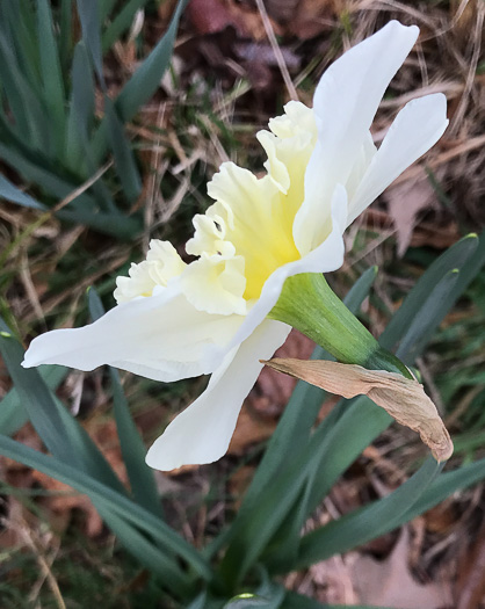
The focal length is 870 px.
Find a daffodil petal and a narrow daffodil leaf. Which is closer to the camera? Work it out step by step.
Daffodil petal: pixel (347, 121), depth ≈ 16.8 cm
Narrow daffodil leaf: pixel (130, 434), depth ≈ 23.9 cm
Depths: 16.8 < 23.9
Answer: daffodil petal
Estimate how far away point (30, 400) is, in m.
0.209
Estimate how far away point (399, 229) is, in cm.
32.2
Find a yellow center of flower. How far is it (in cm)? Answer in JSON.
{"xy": [238, 225], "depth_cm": 18.1}
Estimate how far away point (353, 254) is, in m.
0.326
